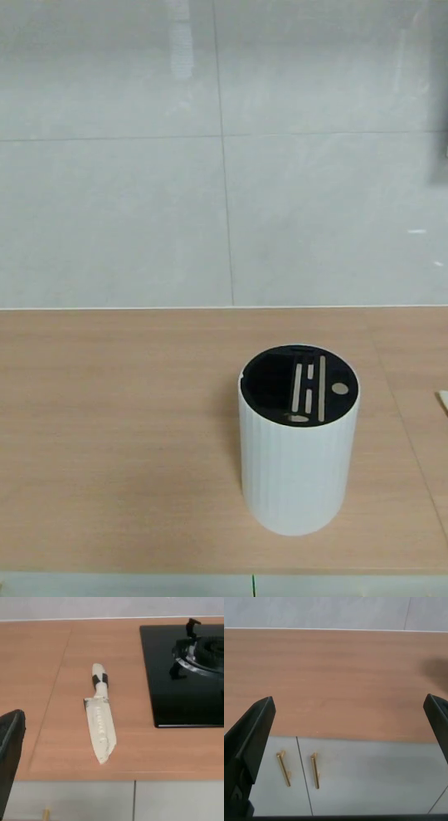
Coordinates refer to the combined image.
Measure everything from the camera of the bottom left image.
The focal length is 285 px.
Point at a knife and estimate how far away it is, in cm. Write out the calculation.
Pixel: (100, 725)
Opposite edges: (85, 715), (111, 711)
Size in pixels = sqrt((111 - 85)**2 + (715 - 711)**2) = 26 px
Actual size ~ 4.4 cm
Depth = focal length * actual size / size in pixels = 285 * 4.4 / 26 = 48.2 cm
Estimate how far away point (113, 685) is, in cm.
56.2
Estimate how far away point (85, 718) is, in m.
0.485
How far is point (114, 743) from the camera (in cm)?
43.0
